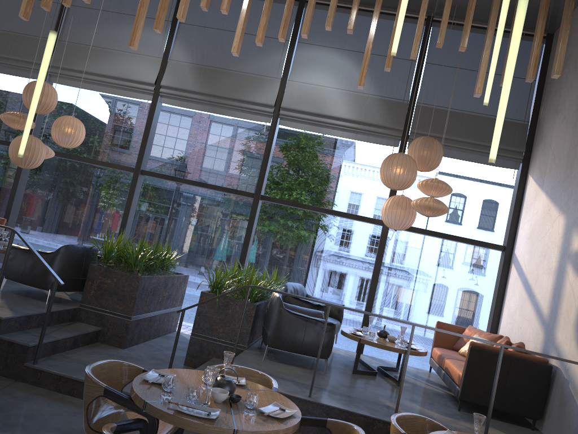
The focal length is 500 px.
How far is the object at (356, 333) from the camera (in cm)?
617.4
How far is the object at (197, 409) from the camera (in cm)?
283.6
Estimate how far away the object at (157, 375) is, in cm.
325.9
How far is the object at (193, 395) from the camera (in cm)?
298.7
